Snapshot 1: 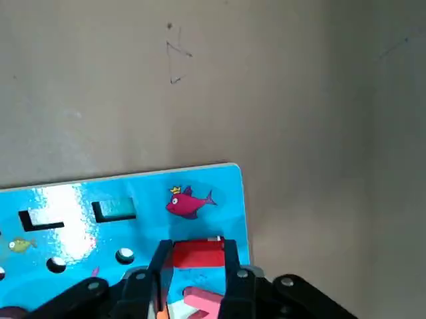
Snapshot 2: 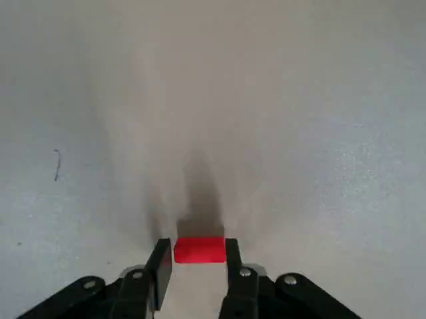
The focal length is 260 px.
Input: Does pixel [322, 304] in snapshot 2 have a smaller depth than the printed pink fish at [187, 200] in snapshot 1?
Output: Yes
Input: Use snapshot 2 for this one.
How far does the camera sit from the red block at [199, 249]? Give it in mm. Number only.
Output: 151
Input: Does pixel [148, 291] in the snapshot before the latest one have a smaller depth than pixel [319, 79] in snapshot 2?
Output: Yes
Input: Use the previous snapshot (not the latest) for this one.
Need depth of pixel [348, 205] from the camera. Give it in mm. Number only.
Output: 172
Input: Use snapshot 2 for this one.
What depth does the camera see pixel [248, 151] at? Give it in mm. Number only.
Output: 158
